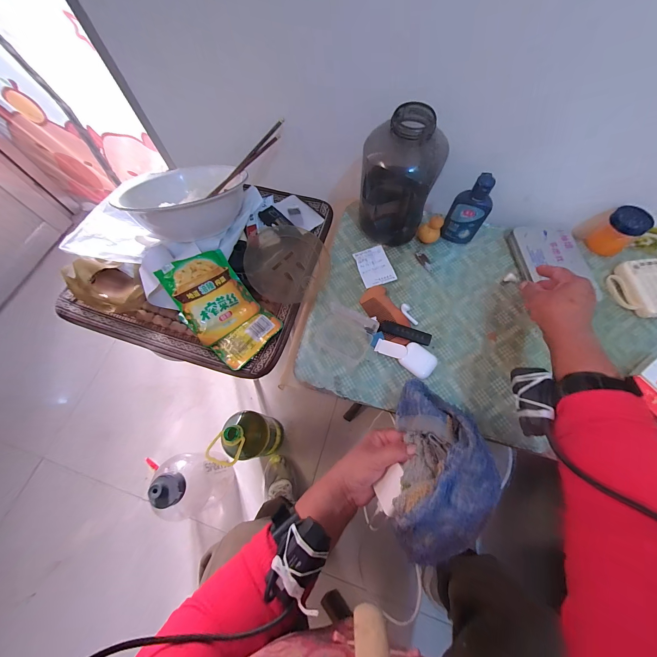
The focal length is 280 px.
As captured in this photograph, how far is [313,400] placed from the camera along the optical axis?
2.936 feet

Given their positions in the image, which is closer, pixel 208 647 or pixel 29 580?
pixel 208 647

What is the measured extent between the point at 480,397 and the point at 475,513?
0.616ft

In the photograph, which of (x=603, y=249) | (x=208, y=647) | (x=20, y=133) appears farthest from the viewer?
(x=20, y=133)

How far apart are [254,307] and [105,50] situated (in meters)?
0.54

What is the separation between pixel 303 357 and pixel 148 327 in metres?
0.27

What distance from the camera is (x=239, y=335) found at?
0.45 meters

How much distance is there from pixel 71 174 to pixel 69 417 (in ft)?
2.95

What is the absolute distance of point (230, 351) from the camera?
17.26 inches

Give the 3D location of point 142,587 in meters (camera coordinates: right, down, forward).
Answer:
(-0.524, 0.731, 0.789)

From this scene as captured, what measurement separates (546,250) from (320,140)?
47.5cm

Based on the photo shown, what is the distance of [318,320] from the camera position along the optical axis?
478 mm

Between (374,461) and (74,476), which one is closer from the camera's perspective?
(374,461)

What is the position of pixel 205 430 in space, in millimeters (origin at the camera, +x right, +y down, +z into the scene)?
(-401, 332, 911)

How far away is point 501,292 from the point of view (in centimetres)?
48.5

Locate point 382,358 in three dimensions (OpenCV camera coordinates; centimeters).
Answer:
(8.7, 4.9, 44.8)

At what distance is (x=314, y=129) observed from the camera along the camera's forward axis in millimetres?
553

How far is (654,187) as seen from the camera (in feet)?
1.49

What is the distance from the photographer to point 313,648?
25.3 cm

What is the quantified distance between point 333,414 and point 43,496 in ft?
2.97

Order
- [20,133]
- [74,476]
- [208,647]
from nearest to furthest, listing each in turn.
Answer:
[208,647] < [74,476] < [20,133]

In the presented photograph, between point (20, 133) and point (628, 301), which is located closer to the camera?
point (628, 301)

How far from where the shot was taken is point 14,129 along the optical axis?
95.4cm
